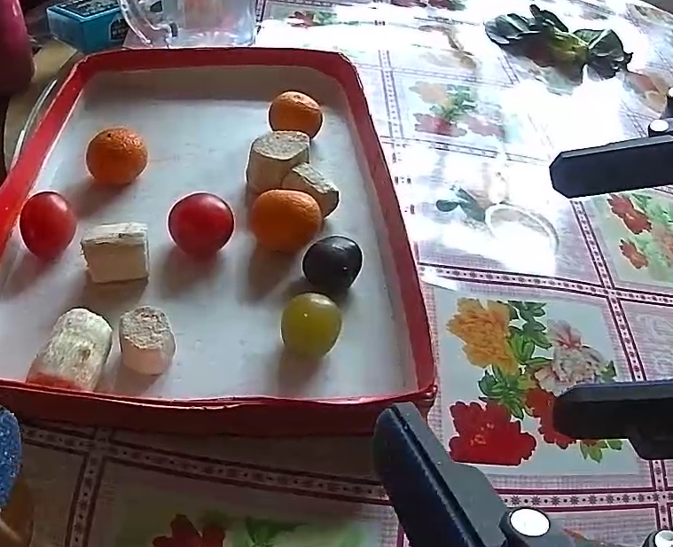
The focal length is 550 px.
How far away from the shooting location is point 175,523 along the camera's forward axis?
0.178 metres

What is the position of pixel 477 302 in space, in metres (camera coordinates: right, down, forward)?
(0.073, 0.015, 0.273)

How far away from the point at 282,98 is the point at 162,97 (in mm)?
105

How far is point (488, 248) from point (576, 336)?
72 millimetres

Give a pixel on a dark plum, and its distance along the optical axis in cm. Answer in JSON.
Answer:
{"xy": [332, 264], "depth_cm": 25.2}

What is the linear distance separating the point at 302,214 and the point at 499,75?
317 mm

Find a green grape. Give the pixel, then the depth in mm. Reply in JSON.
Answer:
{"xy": [309, 324], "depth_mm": 222}

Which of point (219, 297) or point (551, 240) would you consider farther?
point (551, 240)

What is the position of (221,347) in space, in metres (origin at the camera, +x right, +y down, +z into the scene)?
(-0.049, 0.032, 0.232)

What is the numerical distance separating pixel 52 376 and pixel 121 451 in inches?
1.59

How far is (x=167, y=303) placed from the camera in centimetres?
24.5

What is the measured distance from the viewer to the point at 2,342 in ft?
0.694

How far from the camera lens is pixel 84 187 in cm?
29.7

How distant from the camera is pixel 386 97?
41.8 cm

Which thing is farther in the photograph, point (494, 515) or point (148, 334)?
point (148, 334)

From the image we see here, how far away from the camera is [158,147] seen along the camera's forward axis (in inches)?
13.15

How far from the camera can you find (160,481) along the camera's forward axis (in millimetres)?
187

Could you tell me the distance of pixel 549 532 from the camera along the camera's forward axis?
78mm

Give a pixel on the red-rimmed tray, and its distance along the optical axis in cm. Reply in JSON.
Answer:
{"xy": [356, 178], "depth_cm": 33.1}

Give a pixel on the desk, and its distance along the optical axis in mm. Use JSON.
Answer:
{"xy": [516, 251], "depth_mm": 305}

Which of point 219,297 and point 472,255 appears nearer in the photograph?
point 219,297
